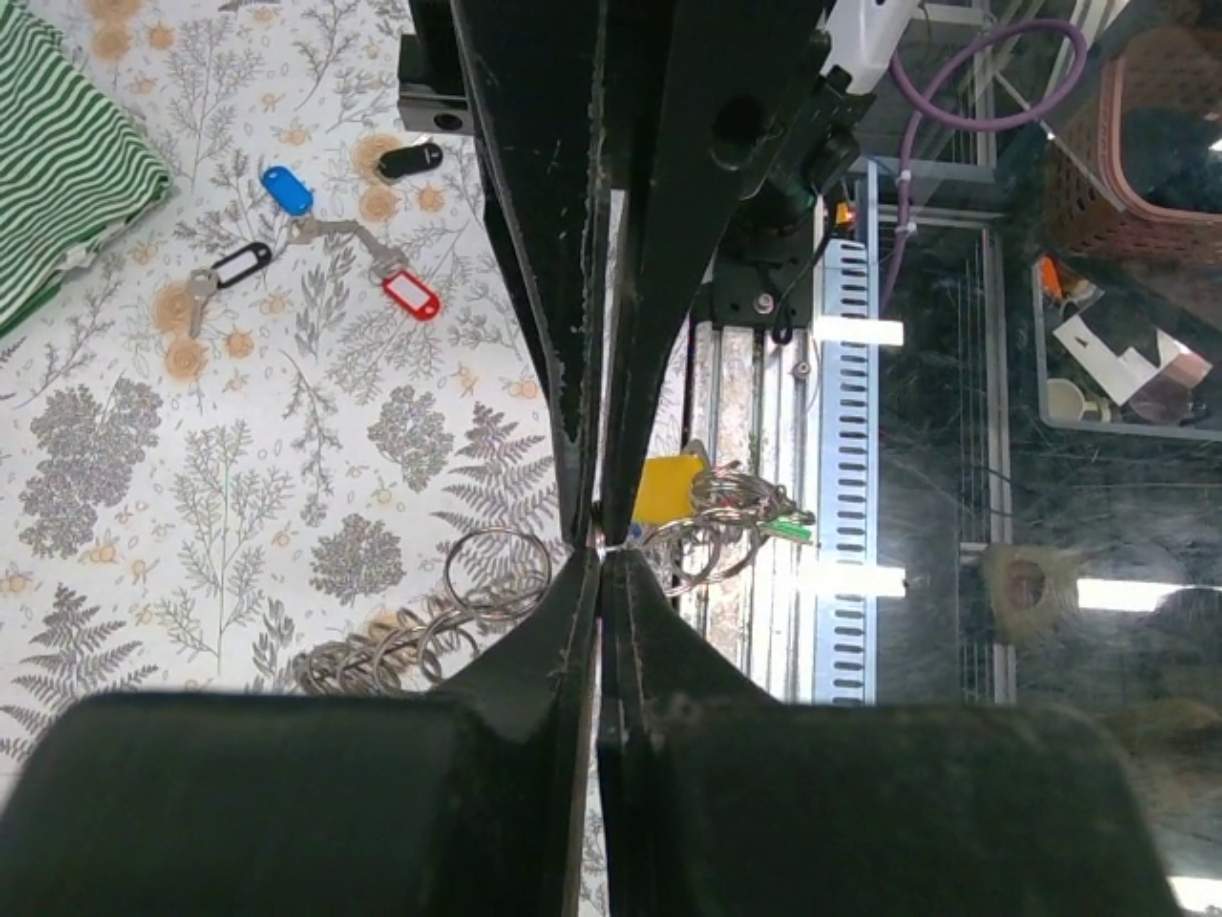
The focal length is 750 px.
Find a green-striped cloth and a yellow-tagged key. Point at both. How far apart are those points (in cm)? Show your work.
Green-striped cloth: pixel (79, 170), depth ~ 53.5 cm
Yellow-tagged key: pixel (663, 497), depth ~ 49.0 cm
Gap in the image plane ~ 48.4 cm
Depth gap = 53.5 - 49.0 = 4.5 cm
Straight-line distance = sqrt(gap in the image plane**2 + depth gap**2) = sqrt(48.4**2 + 4.5**2) = 48.6 cm
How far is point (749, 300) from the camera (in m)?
0.521
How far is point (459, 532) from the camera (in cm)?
49.1
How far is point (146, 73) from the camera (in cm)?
56.9
